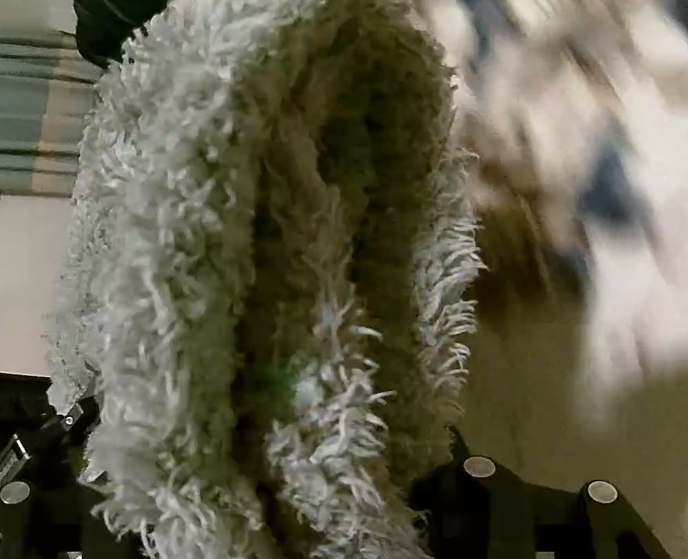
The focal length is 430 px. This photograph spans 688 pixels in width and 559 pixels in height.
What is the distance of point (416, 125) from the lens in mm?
82

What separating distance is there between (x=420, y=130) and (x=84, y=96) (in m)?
2.018

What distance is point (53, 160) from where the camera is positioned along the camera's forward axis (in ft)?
4.779

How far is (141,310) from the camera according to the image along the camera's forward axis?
0.182ft

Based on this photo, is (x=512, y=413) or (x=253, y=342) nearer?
(x=253, y=342)

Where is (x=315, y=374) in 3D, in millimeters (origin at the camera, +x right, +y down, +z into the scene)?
(-4, 14, 64)

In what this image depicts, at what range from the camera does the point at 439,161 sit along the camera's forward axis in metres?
0.084

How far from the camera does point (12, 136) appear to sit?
4.283ft

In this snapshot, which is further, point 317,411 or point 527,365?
point 527,365

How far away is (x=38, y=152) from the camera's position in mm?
1395

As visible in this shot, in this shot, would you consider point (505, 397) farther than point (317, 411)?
Yes

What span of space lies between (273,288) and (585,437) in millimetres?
135

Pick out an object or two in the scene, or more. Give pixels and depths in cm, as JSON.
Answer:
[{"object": "towel", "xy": [200, 233], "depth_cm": 5.8}]

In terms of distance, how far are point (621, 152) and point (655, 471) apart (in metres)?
0.113

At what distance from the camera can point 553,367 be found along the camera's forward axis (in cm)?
14.8

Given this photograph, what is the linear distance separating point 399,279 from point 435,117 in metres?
0.034

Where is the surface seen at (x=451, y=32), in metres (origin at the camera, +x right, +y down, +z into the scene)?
(0.054, -0.119, 0.181)

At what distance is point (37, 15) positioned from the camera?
1385mm
